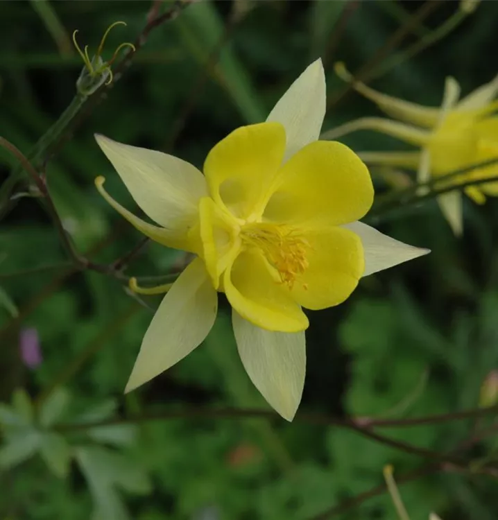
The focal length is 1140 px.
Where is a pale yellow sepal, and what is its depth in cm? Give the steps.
Position in the image: (273, 363)
Endpoints: (234, 310), (297, 408)
Size in the image = sqrt((297 - 234)^2 + (408 - 310)^2) = 117 px
Real size: about 2.1 cm
Depth = focal length * real size / size in the image = 1140 * 2.1 / 117 = 20.5 cm
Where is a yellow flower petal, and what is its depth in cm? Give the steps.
Position in the image: (176, 325)
Endpoints: (130, 390), (207, 274)
Size in the image = sqrt((207 - 130)^2 + (390 - 274)^2) = 139 px
Real size: about 2.4 cm
Depth = focal length * real size / size in the image = 1140 * 2.4 / 139 = 19.7 cm
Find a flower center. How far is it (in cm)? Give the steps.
Position in the image: (279, 248)
Endpoints: (247, 223), (304, 270)
Size in the image = sqrt((304 - 247)^2 + (270 - 223)^2) = 74 px
Real size: about 1.4 cm
Depth = focal length * real size / size in the image = 1140 * 1.4 / 74 = 21.6 cm
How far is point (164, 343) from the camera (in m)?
0.198
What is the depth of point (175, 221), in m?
0.200
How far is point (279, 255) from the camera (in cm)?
20.8
